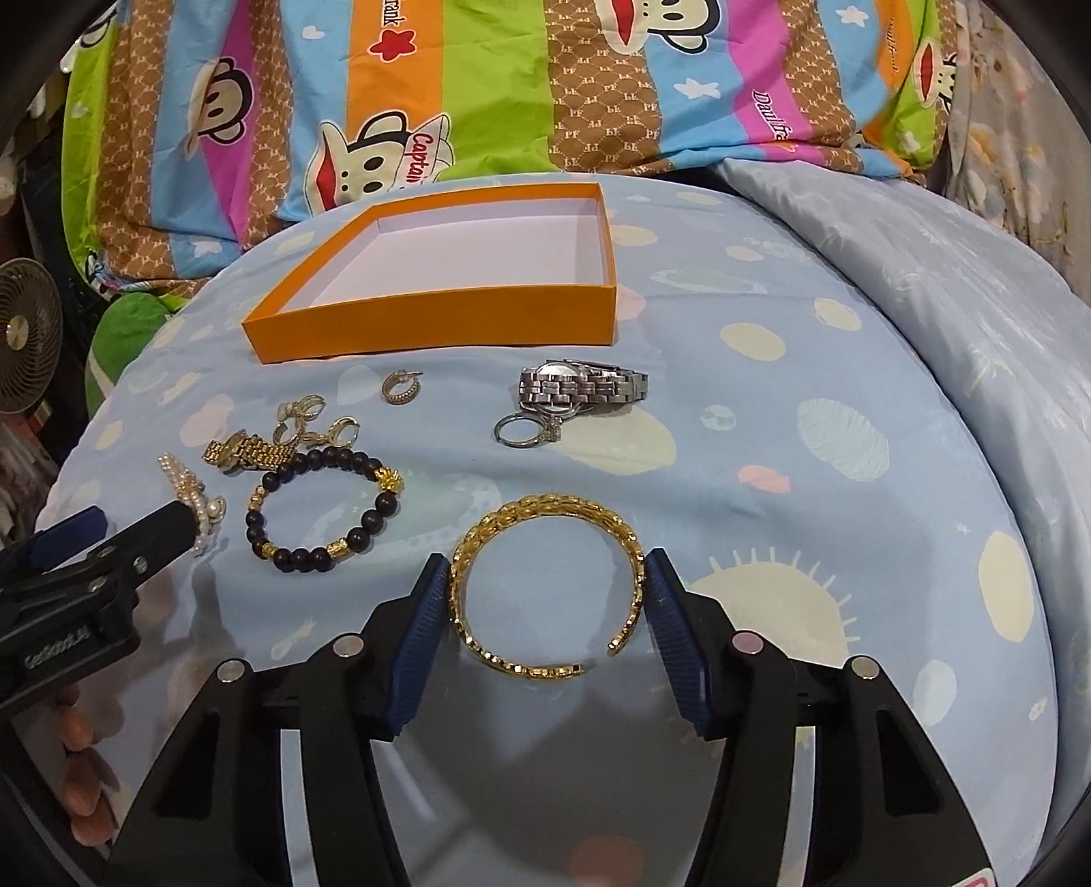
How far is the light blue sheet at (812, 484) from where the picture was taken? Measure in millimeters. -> 134 mm
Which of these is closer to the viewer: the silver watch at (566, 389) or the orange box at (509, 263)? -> The silver watch
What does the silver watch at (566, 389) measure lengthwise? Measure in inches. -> 2.0 in
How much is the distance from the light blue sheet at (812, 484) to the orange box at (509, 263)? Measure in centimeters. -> 22.4 cm
